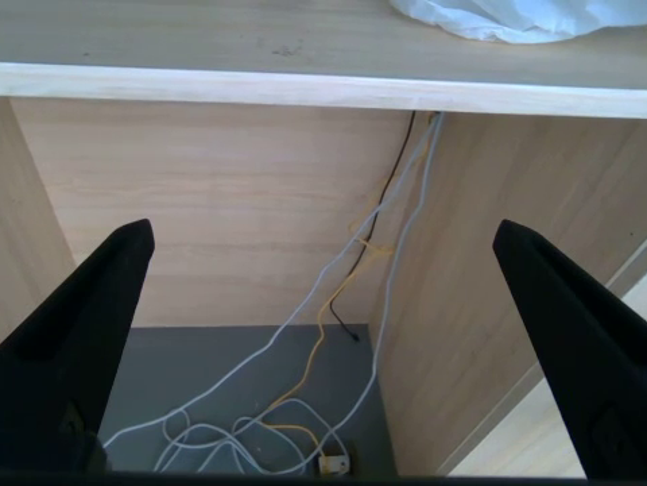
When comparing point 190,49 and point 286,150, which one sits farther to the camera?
point 286,150

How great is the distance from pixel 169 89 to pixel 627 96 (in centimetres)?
29.4

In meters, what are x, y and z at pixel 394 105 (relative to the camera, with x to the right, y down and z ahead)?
(0.044, -0.086, 0.282)

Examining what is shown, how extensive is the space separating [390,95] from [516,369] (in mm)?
469

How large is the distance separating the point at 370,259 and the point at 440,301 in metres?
0.283

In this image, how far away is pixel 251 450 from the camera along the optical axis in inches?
39.98

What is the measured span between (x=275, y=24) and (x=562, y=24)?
0.199m

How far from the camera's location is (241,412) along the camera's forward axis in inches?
42.00

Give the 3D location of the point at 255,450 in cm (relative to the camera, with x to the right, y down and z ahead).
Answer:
(-16.3, 49.3, 101.6)

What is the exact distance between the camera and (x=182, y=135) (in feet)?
2.562

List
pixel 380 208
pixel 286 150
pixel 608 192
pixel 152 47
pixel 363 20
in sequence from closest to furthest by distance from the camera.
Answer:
pixel 152 47, pixel 363 20, pixel 608 192, pixel 286 150, pixel 380 208

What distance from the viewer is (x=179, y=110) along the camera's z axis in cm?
75.4

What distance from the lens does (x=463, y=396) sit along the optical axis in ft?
2.433

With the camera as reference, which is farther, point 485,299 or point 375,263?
point 375,263

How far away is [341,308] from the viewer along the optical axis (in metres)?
1.203

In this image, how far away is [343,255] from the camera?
3.457ft

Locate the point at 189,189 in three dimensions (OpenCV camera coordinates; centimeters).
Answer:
(-27.1, -10.6, 86.6)

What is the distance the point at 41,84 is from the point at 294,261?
2.717ft

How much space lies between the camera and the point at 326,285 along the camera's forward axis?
1128 mm

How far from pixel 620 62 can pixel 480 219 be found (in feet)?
1.247

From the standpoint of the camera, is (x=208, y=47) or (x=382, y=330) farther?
(x=382, y=330)

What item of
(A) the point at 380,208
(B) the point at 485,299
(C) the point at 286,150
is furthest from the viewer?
(A) the point at 380,208

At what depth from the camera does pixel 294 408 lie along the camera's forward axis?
3.586ft
